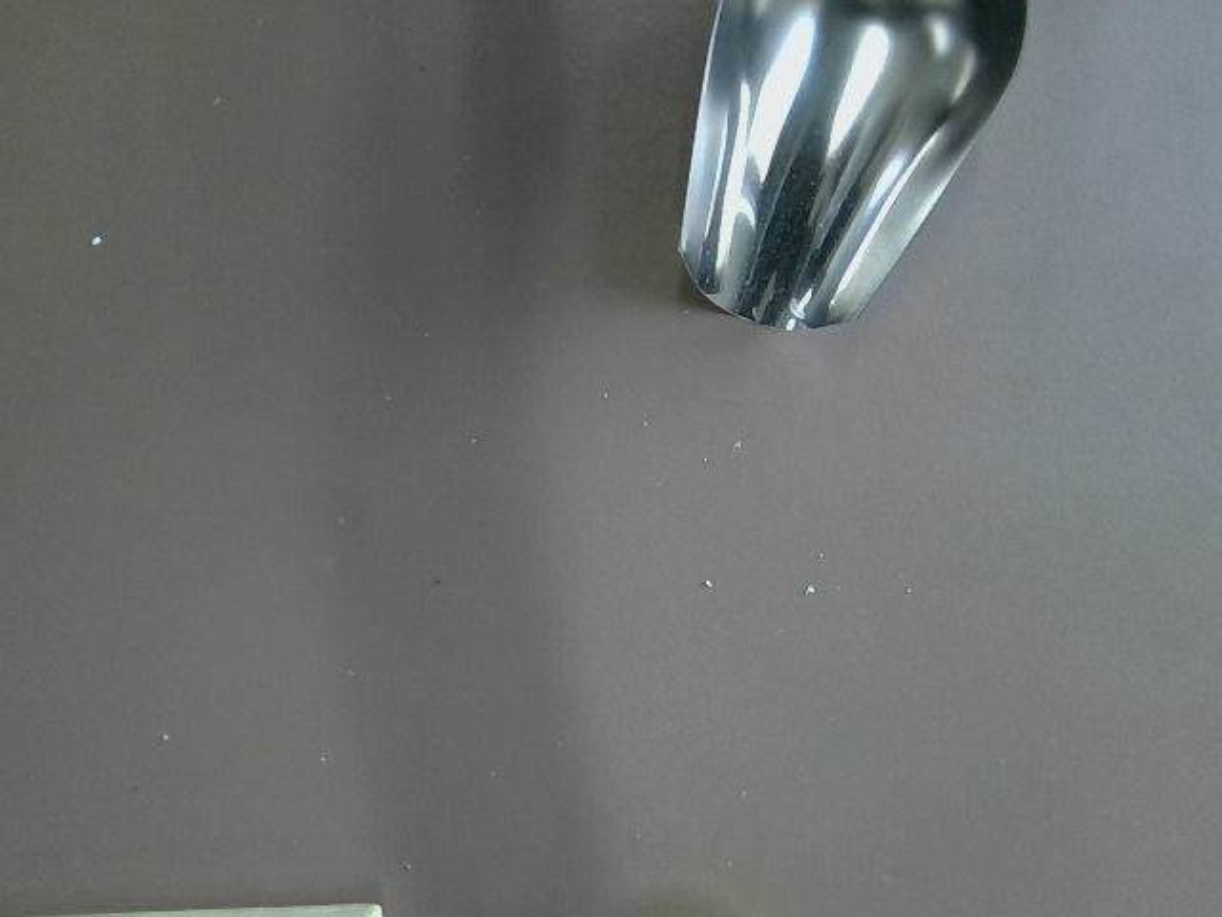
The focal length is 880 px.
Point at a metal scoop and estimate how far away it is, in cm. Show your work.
Pixel: (842, 106)
Edges: (695, 134), (954, 172)
Size in the image = √((954 - 695)² + (172 - 134)²) = 262 px
True size ≈ 8.8 cm
Distance from the camera = focal length · true size / size in the image = 880 · 8.8 / 262 = 29.6 cm
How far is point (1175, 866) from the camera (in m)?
0.35
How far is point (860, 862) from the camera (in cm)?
35.7
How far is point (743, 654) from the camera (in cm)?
34.9
